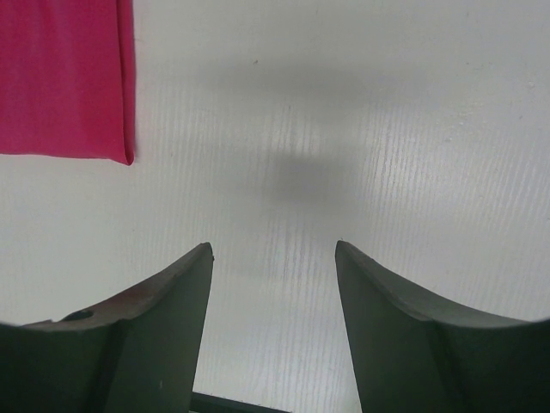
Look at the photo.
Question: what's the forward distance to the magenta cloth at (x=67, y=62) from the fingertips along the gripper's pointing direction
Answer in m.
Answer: Around 0.137 metres forward.

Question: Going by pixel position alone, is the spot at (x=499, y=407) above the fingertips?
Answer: No.

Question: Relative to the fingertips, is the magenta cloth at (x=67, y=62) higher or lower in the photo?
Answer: In the photo, the magenta cloth at (x=67, y=62) appears higher than the fingertips.

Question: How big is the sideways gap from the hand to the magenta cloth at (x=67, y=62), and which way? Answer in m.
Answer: My estimate is 0.141 metres to the left.

